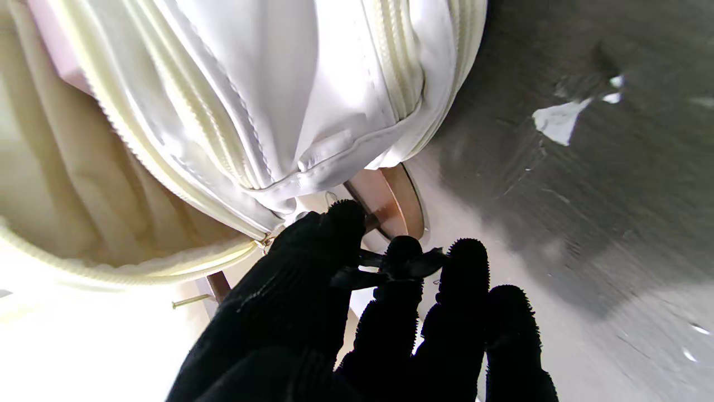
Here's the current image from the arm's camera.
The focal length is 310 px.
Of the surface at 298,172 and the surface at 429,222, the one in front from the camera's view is the surface at 298,172.
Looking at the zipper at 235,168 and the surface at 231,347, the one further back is the zipper at 235,168.
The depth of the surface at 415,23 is 74 mm.
